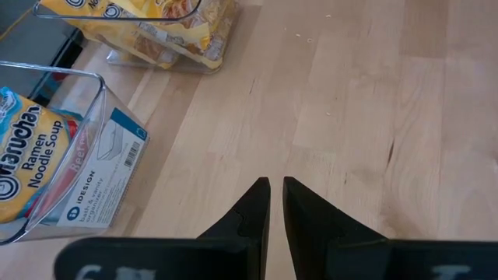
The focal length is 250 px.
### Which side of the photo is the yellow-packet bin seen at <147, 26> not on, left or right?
right

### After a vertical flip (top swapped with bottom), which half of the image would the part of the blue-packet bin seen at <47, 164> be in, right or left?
left

